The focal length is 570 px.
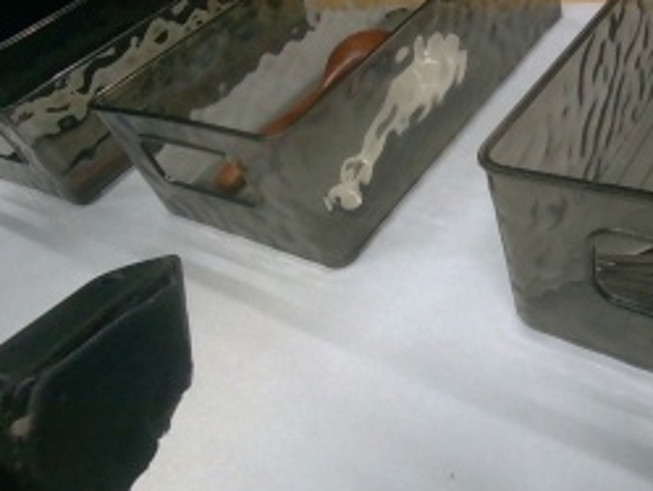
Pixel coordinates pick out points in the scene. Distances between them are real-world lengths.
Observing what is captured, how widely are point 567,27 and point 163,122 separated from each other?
0.261m

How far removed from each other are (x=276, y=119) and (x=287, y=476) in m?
0.267

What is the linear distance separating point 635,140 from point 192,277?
23.0cm

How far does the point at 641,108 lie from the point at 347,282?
6.51 inches

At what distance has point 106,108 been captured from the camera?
304mm

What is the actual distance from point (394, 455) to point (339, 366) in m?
0.047

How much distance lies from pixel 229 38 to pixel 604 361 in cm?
29.7

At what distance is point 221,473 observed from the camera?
0.214 m

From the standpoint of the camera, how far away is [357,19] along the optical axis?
44.3 centimetres

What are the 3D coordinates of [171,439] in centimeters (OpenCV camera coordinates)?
(-6.0, 7.6, 23.4)

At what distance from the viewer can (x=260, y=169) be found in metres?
0.242

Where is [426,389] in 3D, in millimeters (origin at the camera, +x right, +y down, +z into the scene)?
(37, 53, 205)

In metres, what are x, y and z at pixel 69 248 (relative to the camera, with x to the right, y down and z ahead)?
(-0.155, 0.002, 0.373)

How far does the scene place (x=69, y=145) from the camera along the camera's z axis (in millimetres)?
391

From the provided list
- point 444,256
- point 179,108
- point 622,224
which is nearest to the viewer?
point 622,224

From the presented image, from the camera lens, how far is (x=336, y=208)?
0.254m

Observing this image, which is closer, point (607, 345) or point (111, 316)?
point (111, 316)

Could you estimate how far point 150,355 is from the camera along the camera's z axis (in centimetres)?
7.9

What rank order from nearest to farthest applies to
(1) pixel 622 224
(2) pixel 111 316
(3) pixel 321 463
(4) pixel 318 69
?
1. (2) pixel 111 316
2. (1) pixel 622 224
3. (3) pixel 321 463
4. (4) pixel 318 69

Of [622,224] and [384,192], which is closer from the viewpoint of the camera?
[622,224]

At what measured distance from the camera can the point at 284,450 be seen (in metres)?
0.211

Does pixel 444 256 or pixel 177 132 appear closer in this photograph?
pixel 444 256

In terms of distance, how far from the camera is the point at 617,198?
135mm
